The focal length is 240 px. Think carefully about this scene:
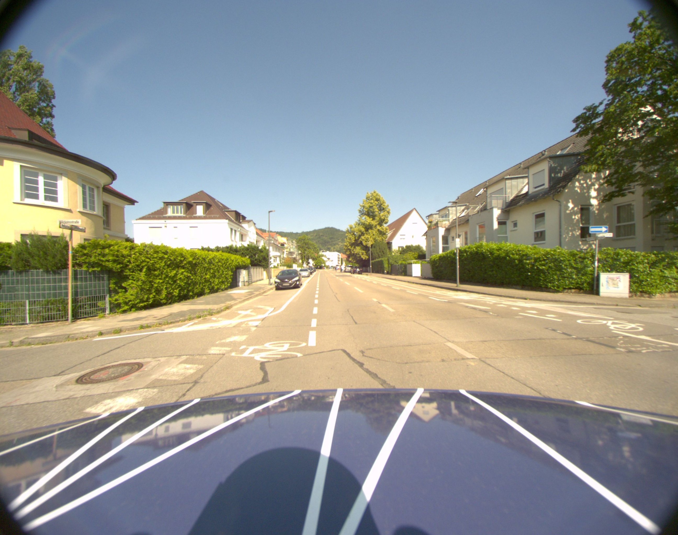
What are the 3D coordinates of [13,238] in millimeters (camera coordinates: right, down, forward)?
(-14411, -1407, 10488)

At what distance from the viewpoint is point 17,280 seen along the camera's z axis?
6.32 metres

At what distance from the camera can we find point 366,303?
10508 mm

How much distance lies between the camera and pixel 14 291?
635cm

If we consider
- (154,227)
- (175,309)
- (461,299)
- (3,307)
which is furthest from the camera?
(154,227)

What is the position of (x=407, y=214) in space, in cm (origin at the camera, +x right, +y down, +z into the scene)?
(1722, -1427, 6126)

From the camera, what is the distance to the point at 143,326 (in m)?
6.79

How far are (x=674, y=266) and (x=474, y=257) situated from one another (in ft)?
27.2

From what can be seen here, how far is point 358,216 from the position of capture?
5641 cm

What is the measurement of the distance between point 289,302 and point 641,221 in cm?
2170

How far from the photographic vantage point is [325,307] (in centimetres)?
951

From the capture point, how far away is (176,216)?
32491 millimetres

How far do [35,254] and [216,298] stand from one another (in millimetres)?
6563

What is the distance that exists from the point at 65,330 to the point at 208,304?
441cm

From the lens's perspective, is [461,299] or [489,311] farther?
[461,299]

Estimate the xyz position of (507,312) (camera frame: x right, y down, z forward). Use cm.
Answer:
(582, 147, 827)

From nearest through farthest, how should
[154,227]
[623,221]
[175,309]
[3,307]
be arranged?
[3,307] → [175,309] → [623,221] → [154,227]

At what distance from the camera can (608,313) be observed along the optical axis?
26.3 ft

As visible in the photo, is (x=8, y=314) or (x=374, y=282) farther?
(x=374, y=282)

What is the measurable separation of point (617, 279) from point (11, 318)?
20.7 m

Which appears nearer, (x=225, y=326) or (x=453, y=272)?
(x=225, y=326)

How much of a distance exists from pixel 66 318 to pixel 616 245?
2794cm

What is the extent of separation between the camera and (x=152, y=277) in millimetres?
8805
